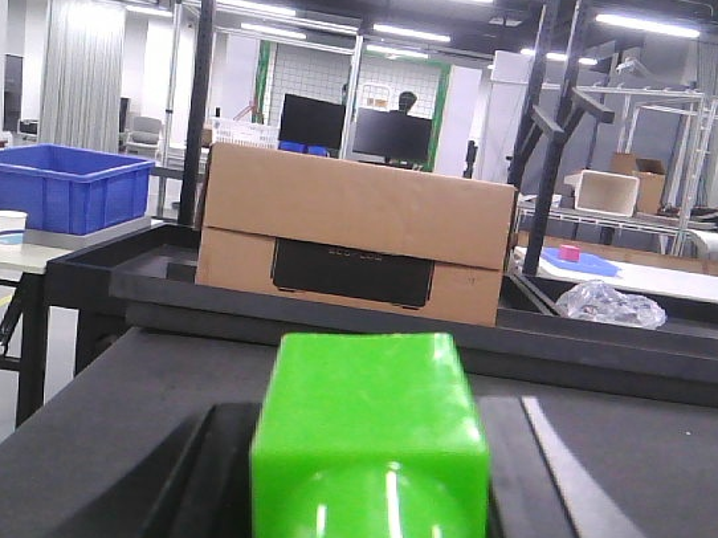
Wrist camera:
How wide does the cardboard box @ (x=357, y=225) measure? ~211 millimeters
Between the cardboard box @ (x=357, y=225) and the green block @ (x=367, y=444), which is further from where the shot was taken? the cardboard box
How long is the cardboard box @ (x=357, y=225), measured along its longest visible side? ~455 millimeters
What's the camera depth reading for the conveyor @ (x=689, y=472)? ~774 millimeters
